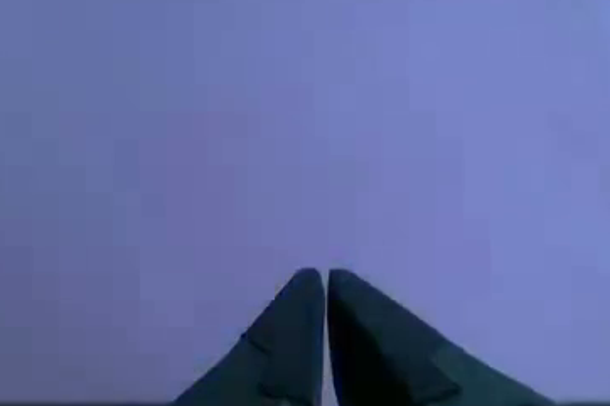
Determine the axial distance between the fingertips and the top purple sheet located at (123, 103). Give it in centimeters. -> 6.5cm
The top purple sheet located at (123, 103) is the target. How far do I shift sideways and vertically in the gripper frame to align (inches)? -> left by 2.2in, up by 1.1in
